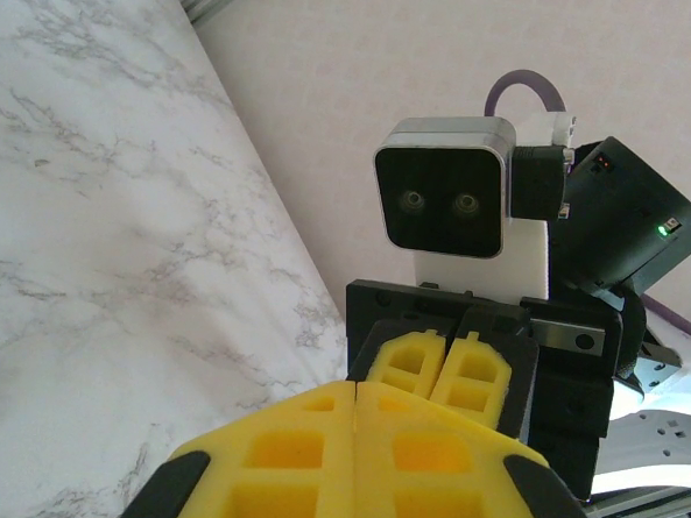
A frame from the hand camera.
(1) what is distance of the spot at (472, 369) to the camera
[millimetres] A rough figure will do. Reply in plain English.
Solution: From the viewpoint of this photo, the spot at (472, 369) is 141 millimetres away.
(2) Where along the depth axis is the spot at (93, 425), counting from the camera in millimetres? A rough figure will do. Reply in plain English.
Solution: The scene depth at the spot at (93, 425) is 267 millimetres.
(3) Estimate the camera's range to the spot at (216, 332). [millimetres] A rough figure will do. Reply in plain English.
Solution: In camera coordinates, the spot at (216, 332) has a depth of 413 millimetres.
